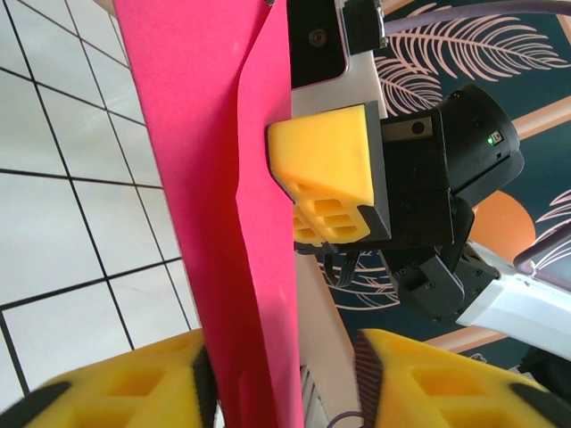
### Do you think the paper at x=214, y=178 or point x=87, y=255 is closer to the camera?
The paper at x=214, y=178, it seems.

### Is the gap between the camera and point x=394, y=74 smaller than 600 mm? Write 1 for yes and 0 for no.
0

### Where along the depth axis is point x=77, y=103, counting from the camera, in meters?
Point x=77, y=103 sits about 0.380 m away.

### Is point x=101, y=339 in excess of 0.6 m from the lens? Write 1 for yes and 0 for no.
0

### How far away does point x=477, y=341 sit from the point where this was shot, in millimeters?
I'd say 637 mm.

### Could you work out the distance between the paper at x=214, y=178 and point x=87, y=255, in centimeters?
The distance is about 28.3 cm.

